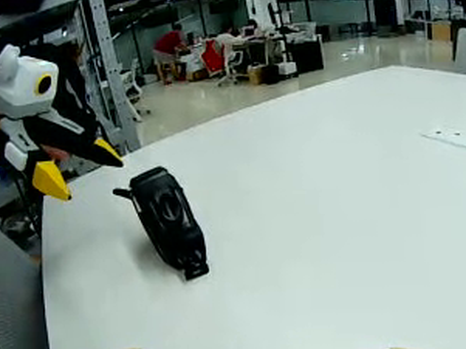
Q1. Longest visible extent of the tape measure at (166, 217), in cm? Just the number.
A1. 11.3

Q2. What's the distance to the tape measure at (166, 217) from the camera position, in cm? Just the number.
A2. 28.5

